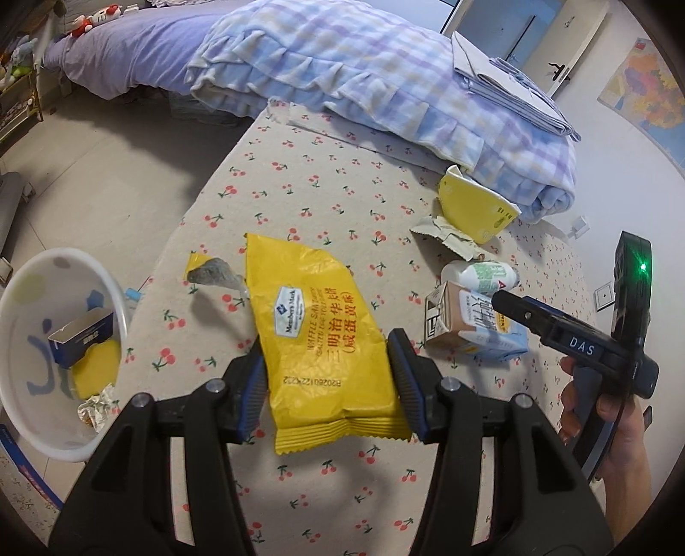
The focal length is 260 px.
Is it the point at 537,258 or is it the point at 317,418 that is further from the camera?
the point at 537,258

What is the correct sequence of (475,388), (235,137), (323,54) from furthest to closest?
(235,137) → (323,54) → (475,388)

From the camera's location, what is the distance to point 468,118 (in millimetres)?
277

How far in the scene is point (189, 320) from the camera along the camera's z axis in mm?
162

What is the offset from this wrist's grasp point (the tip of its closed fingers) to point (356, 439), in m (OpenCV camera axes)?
(0.018, 0.084, 0.027)

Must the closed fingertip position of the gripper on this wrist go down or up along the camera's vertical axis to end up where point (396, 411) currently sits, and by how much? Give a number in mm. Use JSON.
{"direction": "down", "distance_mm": 20}

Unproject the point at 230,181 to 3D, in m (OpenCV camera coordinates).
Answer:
(-0.098, -0.086, 0.232)

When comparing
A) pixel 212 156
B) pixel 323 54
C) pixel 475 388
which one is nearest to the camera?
pixel 475 388

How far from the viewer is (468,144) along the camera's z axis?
0.932 feet

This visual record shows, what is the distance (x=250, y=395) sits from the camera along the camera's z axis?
0.242 ft

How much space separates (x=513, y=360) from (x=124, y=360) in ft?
1.21

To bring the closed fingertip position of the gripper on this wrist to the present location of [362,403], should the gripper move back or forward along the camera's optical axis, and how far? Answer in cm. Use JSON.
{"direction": "back", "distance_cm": 4.0}

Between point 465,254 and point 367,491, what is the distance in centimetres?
21.7

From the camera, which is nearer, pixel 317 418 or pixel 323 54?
pixel 317 418

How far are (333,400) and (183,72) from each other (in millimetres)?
656

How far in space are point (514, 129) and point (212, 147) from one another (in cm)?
75.7

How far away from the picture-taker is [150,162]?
1.903 ft

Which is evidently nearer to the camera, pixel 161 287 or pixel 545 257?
pixel 161 287

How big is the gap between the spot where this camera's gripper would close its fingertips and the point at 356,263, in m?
0.11

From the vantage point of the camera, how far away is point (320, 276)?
5.31 inches

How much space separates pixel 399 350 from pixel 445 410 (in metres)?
0.04

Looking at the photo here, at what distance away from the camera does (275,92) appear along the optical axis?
327 mm

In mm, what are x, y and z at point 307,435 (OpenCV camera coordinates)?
(-9, 61, 83)

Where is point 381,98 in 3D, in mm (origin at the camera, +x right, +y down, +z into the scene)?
(64, -222, 286)

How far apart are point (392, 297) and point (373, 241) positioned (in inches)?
2.32

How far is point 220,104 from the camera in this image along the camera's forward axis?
1.374 feet

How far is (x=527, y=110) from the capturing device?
25.2 cm
